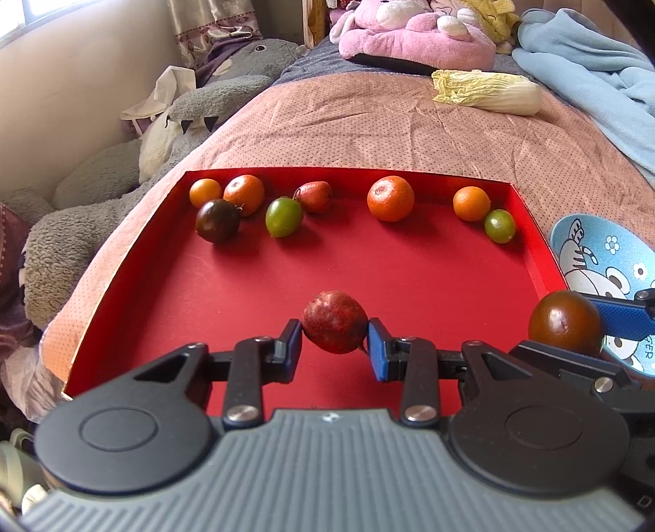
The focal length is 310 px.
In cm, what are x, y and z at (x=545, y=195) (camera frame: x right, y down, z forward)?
(25.8, -6.8, 29.8)

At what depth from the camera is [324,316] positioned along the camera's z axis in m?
0.146

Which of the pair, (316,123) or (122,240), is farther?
(316,123)

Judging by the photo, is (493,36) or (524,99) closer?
(524,99)

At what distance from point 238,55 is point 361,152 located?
1118 mm

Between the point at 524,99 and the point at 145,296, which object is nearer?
the point at 145,296

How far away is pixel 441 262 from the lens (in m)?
0.237

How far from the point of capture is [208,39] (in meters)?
1.142

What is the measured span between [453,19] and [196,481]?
697 mm

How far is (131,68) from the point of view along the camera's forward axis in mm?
924

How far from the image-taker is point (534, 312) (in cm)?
11.1

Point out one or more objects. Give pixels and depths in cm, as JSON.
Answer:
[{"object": "red tray", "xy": [536, 261], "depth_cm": 21.9}]

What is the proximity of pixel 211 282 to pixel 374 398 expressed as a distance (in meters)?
0.148

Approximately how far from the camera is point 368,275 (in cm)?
23.0

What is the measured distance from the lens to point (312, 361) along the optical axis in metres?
0.185

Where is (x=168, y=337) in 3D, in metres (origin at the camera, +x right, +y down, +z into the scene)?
(-0.118, 0.061, 0.191)

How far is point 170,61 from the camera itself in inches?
44.01

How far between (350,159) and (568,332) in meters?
0.299
